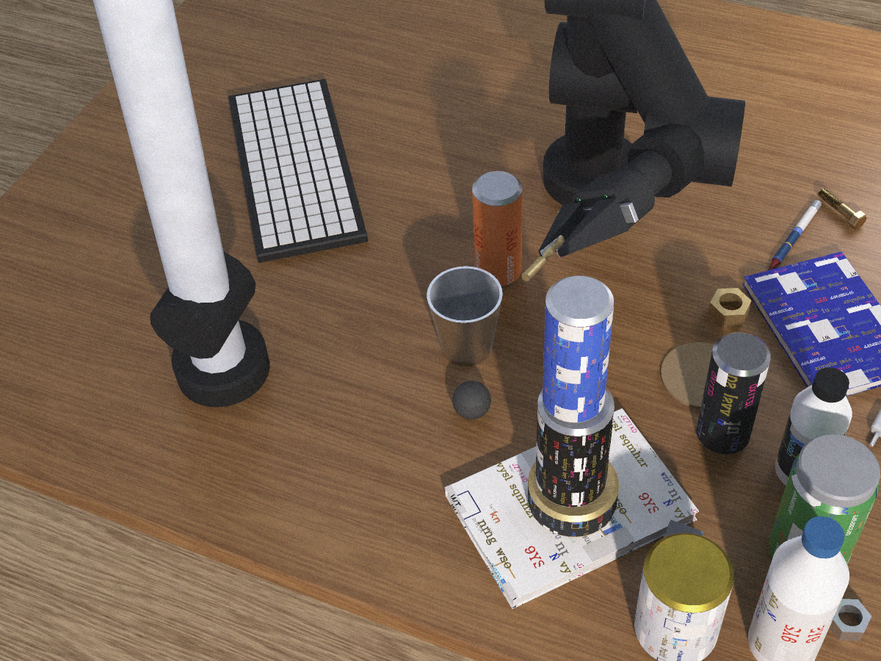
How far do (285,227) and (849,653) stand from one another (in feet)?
2.499

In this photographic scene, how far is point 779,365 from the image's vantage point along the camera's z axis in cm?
127.2

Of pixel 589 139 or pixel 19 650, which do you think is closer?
pixel 589 139

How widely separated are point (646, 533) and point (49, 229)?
2.631 ft

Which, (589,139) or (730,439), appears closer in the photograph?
(730,439)

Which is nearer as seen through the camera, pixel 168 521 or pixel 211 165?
pixel 168 521

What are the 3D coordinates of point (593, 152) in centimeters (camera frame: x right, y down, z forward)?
(17.6, -20.5, 138.6)

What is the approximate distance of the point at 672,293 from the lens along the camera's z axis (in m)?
1.343

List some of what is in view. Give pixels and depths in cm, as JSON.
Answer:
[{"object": "bottle", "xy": [800, 594], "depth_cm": 95.3}, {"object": "cup", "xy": [465, 303], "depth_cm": 129.7}]

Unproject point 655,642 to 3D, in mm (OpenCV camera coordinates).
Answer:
(186, 269, 1041)

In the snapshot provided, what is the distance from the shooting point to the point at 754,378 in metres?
1.106

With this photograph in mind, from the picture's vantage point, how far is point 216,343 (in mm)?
1184

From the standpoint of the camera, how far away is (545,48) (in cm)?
163.8

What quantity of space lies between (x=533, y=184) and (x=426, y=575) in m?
0.541

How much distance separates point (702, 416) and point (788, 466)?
0.093 m

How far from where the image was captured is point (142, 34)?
3.036ft

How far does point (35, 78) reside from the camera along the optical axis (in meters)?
2.878

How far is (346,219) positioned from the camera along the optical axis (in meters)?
1.418
